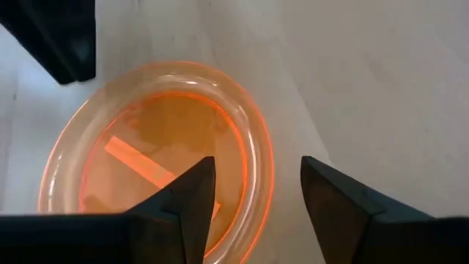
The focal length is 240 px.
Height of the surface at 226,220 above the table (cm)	0
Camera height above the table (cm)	14
